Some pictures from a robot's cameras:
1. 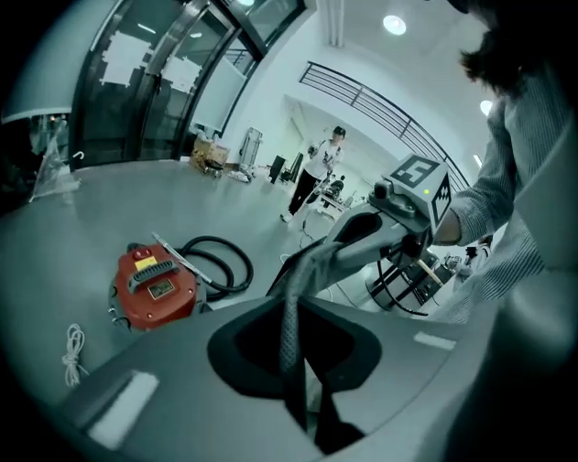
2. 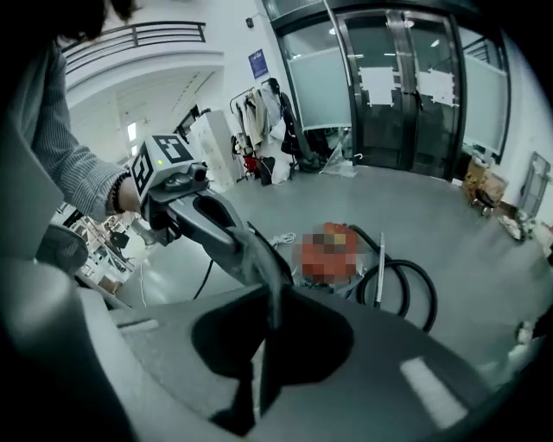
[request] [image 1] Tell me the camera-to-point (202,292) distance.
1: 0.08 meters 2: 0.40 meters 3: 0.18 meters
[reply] 2
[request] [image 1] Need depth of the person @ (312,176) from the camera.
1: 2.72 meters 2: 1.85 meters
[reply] 2
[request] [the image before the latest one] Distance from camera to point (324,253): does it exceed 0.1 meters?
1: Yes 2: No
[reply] 1
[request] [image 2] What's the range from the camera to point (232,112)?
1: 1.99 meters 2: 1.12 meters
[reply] 1
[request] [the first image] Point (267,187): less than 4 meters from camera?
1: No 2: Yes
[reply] 2
